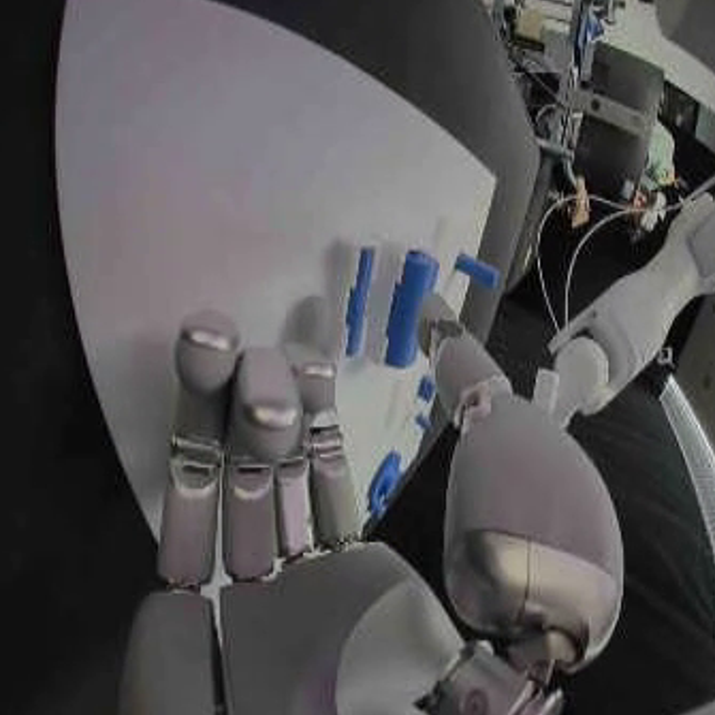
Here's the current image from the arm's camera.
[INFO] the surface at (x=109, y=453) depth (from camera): 84 mm
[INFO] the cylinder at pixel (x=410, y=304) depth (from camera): 167 mm
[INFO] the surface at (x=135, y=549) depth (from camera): 102 mm
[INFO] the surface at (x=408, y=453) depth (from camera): 436 mm
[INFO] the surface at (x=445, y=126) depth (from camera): 183 mm
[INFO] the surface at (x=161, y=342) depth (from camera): 88 mm
